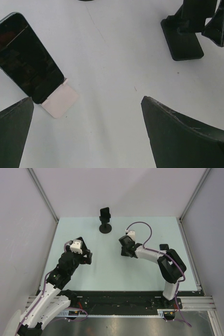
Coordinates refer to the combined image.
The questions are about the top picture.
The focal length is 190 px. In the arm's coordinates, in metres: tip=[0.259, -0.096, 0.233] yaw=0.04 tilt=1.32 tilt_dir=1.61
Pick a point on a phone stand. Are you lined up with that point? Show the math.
Phone stand: pixel (60, 101)
Going straight down, the gripper lands at: (88, 135)
Offset right in the image ≈ -0.056 m
Offset up in the image ≈ 0.065 m
Image right, in the arm's axes = (cos(yaw), sin(yaw)) = (cos(0.04), sin(0.04)) = (0.999, 0.040)
Image up, in the arm's axes = (-sin(yaw), cos(yaw)) = (-0.040, 0.999)
Move = offset right · image right + offset up · image up = -0.056 · (0.999, 0.040) + 0.065 · (-0.040, 0.999) = (-0.059, 0.063) m
Goal = tip + move = (0.259, -0.096) + (-0.059, 0.063) = (0.200, -0.033) m
Distance to move = √((-0.059)² + 0.063²) = 0.086 m
Lined up (within 0.02 m)? 0.086 ≥ 0.02, so no
